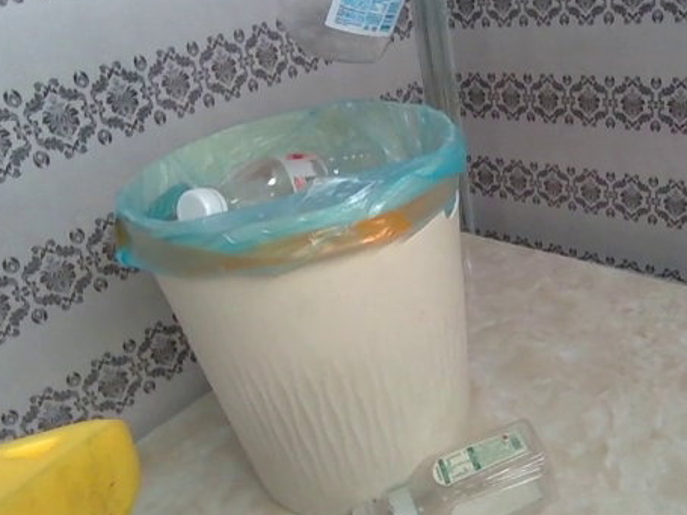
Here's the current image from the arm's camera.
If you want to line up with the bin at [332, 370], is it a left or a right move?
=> left
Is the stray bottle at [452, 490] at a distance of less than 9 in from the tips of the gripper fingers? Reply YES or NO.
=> NO
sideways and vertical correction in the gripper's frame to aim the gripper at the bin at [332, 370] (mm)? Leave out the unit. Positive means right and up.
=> -70, -203
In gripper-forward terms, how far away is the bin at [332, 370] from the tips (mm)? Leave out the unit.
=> 274
